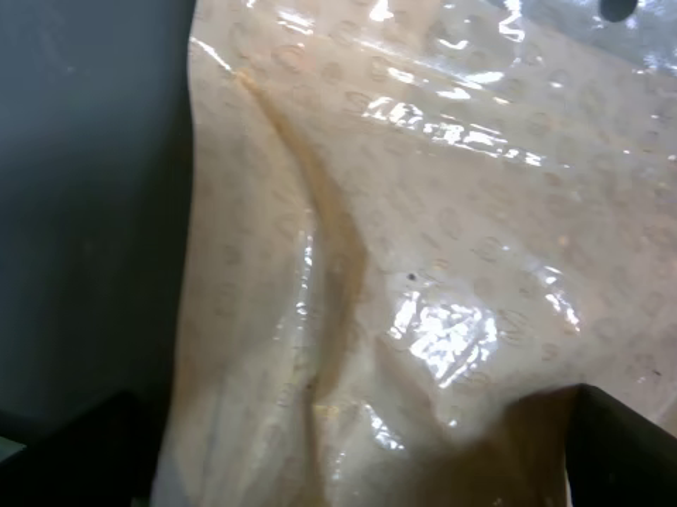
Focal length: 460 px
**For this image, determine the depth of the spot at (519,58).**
about 9.6 cm

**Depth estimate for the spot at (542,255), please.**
about 9.0 cm

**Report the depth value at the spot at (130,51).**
about 9.6 cm

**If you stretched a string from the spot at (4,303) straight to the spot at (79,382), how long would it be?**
about 2.2 cm

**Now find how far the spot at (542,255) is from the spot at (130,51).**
about 9.5 cm

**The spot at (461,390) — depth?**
about 8.2 cm

